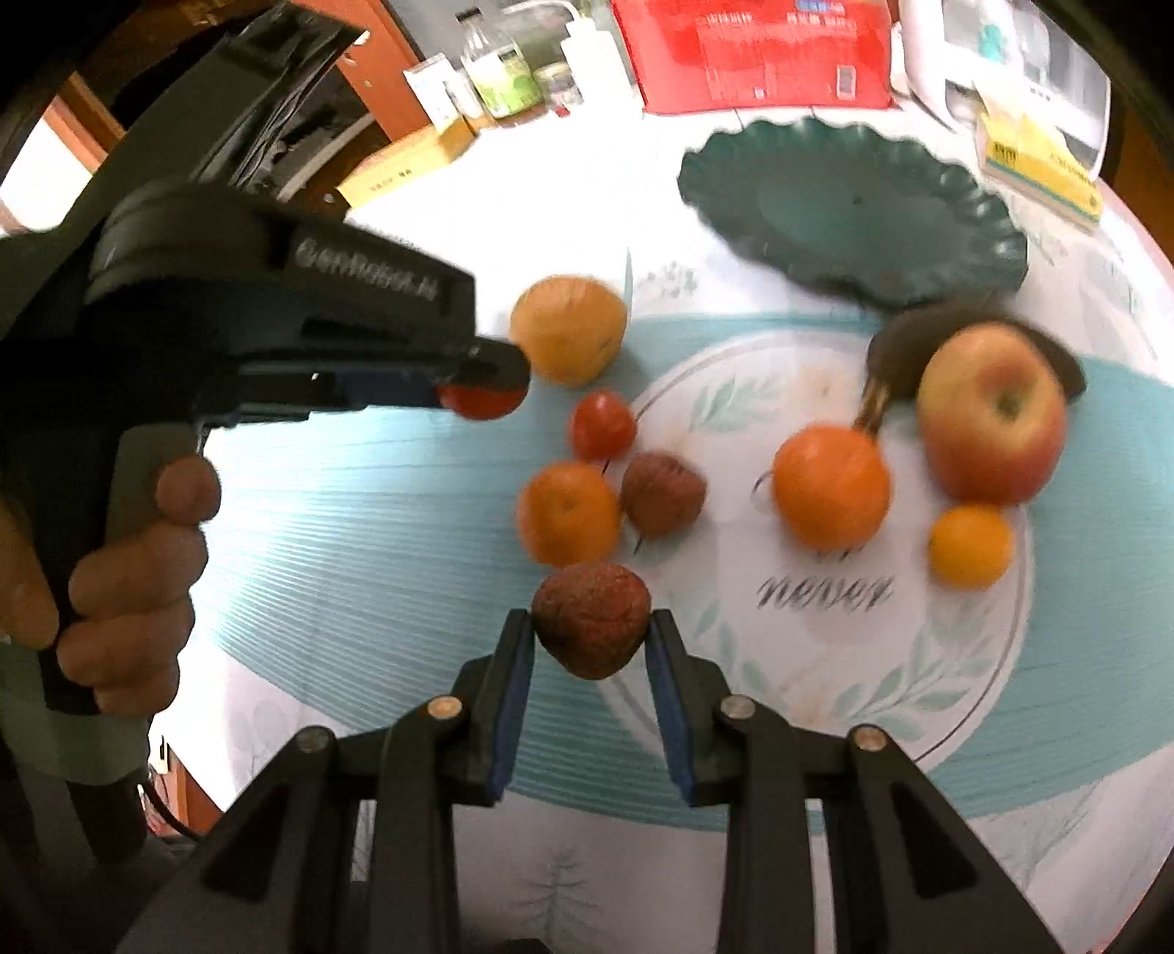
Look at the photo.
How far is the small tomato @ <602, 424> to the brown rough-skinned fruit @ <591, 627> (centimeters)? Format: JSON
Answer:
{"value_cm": 9.6}
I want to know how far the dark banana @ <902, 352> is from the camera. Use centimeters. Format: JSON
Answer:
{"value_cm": 14.8}
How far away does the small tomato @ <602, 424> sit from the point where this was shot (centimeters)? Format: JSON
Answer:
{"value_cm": 18.1}
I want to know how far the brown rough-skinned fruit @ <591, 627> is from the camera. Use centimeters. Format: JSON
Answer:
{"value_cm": 10.9}
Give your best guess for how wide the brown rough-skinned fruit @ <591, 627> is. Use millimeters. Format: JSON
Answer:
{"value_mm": 31}
